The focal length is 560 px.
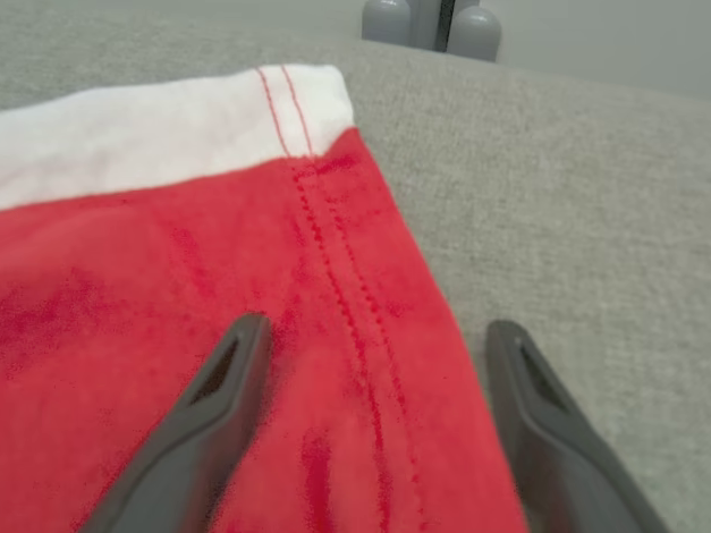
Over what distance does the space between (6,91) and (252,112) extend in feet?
0.211

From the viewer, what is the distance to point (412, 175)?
0.131 metres

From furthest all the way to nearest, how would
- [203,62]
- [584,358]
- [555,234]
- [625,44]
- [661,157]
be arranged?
[625,44], [203,62], [661,157], [555,234], [584,358]

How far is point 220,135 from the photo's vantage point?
137 millimetres

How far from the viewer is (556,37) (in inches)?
16.93

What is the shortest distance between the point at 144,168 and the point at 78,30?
0.248ft

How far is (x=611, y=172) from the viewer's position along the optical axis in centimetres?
13.4

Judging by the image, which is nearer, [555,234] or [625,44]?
[555,234]

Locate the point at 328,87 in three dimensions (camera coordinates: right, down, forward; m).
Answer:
(-0.007, -0.047, 0.149)

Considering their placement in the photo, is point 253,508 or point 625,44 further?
point 625,44

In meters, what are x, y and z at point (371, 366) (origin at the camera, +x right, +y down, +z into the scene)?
(0.003, 0.017, 0.092)

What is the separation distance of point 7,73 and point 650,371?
0.172 m

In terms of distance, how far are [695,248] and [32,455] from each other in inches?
5.17

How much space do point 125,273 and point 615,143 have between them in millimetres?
122

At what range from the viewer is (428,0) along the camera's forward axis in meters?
0.436

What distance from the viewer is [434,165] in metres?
0.134

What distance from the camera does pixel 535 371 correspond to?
0.088 m

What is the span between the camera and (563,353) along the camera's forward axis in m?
0.098

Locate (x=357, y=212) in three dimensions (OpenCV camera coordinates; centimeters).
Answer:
(0.1, -1.1, 11.9)

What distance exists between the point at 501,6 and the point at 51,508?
44.3cm

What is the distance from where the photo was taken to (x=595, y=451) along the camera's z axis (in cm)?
7.2

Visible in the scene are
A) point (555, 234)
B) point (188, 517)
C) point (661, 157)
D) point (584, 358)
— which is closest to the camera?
point (188, 517)

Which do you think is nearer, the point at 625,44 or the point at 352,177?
the point at 352,177
